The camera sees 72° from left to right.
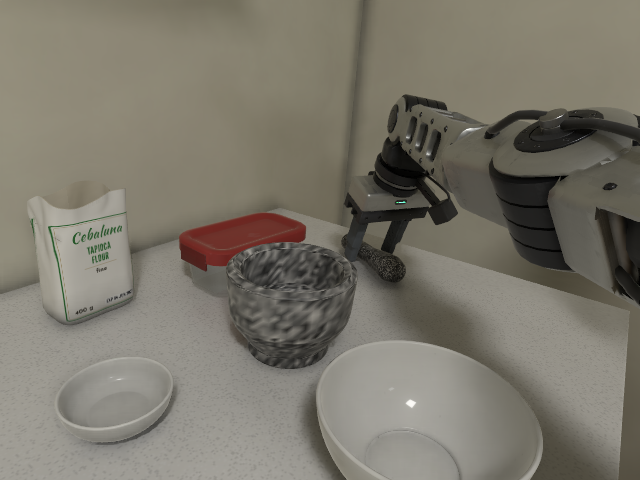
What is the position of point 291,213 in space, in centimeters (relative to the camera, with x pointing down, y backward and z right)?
(-5.3, -89.5, -5.7)

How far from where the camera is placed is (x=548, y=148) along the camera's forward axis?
0.826 ft

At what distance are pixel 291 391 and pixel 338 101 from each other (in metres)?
0.750

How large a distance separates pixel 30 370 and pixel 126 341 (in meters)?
0.084

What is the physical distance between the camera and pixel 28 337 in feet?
1.477

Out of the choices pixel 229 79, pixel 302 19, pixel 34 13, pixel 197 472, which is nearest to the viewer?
pixel 197 472

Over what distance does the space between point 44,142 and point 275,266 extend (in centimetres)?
31.0

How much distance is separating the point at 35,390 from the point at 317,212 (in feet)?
2.423

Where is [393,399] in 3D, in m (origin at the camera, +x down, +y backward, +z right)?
(0.133, -0.370, 0.061)

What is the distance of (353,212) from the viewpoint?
0.605m

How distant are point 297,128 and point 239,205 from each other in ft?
0.687

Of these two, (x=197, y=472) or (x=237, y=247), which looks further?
(x=237, y=247)

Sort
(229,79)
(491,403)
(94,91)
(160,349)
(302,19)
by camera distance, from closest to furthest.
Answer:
(491,403) < (160,349) < (94,91) < (229,79) < (302,19)

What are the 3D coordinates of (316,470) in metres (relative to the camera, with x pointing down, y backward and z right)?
(0.170, -0.328, -0.003)

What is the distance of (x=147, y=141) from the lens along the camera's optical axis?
2.071 feet

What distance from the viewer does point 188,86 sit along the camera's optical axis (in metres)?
0.663

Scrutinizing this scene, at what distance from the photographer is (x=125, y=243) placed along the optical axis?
496 millimetres

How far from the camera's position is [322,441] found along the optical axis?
354mm

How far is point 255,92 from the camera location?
78.1 centimetres

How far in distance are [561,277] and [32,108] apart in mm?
924

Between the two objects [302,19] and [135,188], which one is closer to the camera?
[135,188]

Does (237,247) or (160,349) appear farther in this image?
(237,247)

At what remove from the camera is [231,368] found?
42.9 centimetres
